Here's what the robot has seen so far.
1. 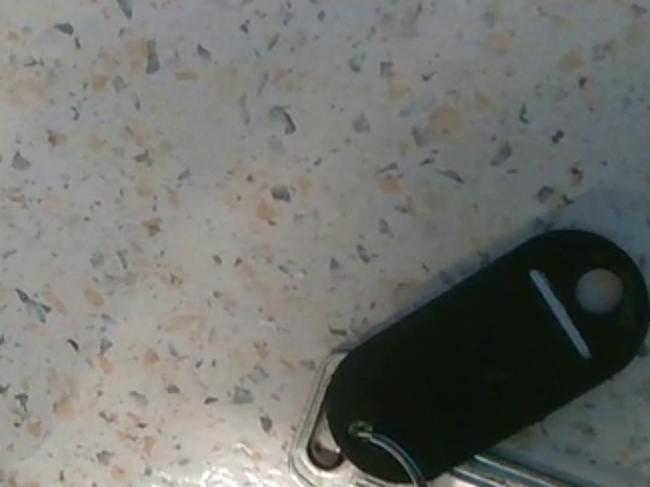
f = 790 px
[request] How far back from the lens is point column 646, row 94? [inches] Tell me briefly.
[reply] I'd estimate 3.9 in.
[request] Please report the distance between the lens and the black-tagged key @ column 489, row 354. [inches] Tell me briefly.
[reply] Around 4.2 in.
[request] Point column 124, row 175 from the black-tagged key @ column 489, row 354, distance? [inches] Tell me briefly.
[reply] Roughly 2.4 in.
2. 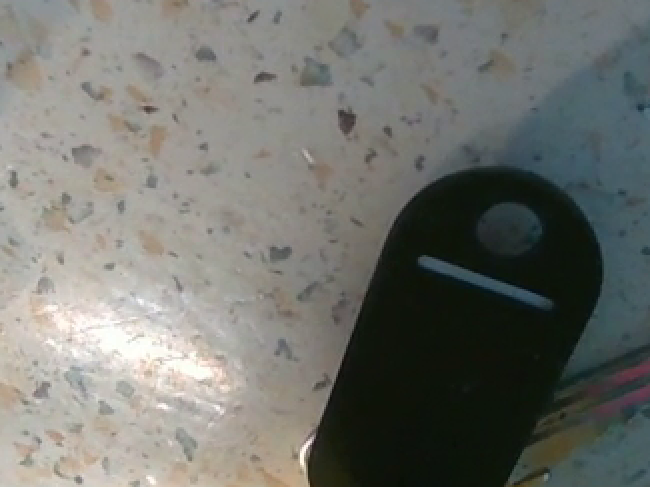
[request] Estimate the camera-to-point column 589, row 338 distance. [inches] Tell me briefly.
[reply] That's 3.3 in.
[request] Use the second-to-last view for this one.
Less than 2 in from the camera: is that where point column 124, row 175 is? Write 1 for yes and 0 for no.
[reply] 0
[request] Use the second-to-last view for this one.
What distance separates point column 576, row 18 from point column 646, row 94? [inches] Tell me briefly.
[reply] My estimate is 0.5 in.
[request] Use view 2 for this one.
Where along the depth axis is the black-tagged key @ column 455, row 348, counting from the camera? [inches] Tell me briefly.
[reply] 3.2 in.
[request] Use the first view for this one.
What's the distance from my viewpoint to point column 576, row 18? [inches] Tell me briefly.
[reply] Maybe 4.0 in.
